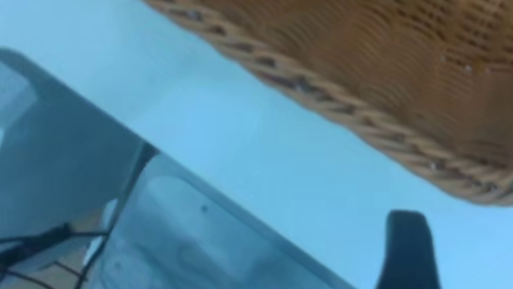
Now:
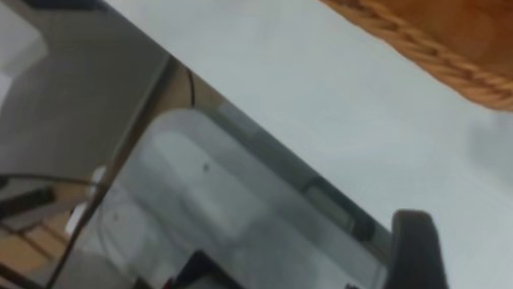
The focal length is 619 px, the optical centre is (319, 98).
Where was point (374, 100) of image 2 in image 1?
[353, 165]
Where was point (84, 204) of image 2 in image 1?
[97, 237]
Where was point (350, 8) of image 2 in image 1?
[302, 91]
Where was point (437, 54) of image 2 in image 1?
[402, 139]
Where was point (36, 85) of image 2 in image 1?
[29, 129]
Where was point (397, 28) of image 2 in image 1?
[354, 110]
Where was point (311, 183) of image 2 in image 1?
hidden
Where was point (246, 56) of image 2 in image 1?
[210, 124]
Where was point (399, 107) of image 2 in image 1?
[381, 172]
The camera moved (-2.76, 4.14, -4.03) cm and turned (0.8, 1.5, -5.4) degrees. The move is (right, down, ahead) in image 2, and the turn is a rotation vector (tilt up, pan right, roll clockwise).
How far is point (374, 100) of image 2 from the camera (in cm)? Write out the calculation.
Match in image 1: (353, 165)
Lens distortion: small
Corrected for the turn = (353, 165) rotated by (-0.8, -1.5, 5.4) degrees = (330, 176)
Shift in y = 176 - 100 = 76 px
Pixels from centre = 176 - 98 = 78 px
Depth = (focal length × move down - pixels from centre × move ahead) / shift = (619 × 4.14 - 78 × (-4.03)) / 76 = (2562.66 - (-314.34)) / 76 = 2877 / 76 = 37.9 cm
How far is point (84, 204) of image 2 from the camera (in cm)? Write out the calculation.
Match in image 1: (97, 237)
Lens distortion: small
Corrected for the turn = (97, 237) rotated by (-0.8, -1.5, 5.4) degrees = (65, 225)
Shift in y = 225 - 204 = 21 px
Pixels from centre = 225 - 98 = 127 px
Depth = (focal length × move down - pixels from centre × move ahead) / shift = (619 × 4.14 - 127 × (-4.03)) / 21 = (2562.66 - (-511.81)) / 21 = 3074.47 / 21 = 146.4 cm
